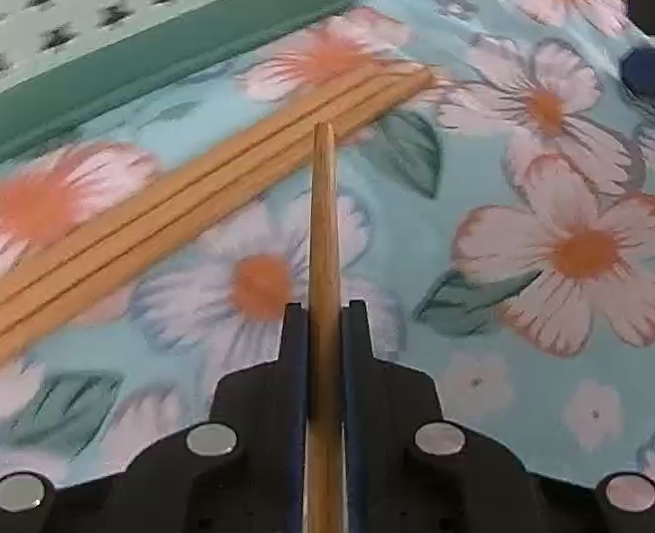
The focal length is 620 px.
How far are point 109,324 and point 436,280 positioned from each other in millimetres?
85

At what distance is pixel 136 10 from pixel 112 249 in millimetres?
73

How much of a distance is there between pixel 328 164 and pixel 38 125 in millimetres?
92

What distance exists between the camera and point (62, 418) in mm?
134

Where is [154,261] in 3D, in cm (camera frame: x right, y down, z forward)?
(-4.5, -0.1, 15.6)

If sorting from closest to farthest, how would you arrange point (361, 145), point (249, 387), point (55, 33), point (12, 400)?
point (249, 387) < point (12, 400) < point (55, 33) < point (361, 145)

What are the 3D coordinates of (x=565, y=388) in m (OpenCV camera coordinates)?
(0.061, 0.033, 0.149)

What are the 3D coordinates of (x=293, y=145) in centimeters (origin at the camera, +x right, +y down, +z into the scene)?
(-1.0, -3.5, 17.7)

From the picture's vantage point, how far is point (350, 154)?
0.180 m

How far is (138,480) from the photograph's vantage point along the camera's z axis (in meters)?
0.074

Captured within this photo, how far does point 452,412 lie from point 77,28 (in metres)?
0.147

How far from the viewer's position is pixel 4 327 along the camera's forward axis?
0.458ft

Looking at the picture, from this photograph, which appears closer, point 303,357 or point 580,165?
point 303,357

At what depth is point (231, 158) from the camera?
172 mm

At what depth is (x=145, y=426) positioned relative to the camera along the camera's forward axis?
134 mm

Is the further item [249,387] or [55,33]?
[55,33]

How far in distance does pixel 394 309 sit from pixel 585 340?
53 millimetres

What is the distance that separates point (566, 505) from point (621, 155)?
14.8 centimetres

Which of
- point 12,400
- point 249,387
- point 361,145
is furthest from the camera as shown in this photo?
point 361,145

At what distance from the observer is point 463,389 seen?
0.484ft

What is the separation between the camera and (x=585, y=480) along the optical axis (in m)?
0.137

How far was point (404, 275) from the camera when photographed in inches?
6.35

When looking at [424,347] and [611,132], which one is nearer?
[424,347]
